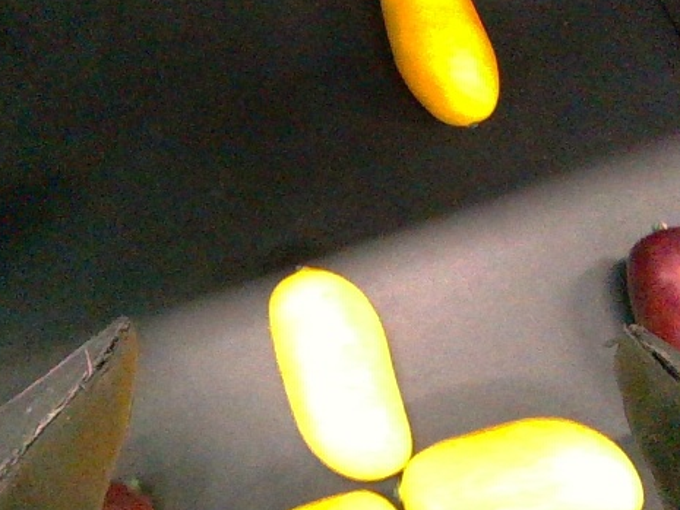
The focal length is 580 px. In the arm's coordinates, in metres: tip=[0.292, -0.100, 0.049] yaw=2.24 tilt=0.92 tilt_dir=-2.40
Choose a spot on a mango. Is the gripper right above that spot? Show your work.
Mango: pixel (338, 370)
Where the gripper would land: (379, 418)
Gap right in the image ≈ -0.020 m
Gap up in the image ≈ 0.023 m
Image right, in the arm's axes = (cos(yaw), sin(yaw)) = (cos(2.24), sin(2.24)) = (-0.620, 0.784)
Image up, in the arm's axes = (-sin(yaw), cos(yaw)) = (-0.784, -0.620)
Move = gap right * image right + gap up * image up = -0.020 * (-0.620, 0.784) + 0.023 * (-0.784, -0.620) = (-0.006, -0.030) m
Target = tip + move = (0.292, -0.100) + (-0.006, -0.030) = (0.286, -0.130) m
Distance to move = sqrt((-0.006)^2 + (-0.030)^2) = 0.031 m
Lined up (within 0.02 m)? 0.031 >= 0.02, so no
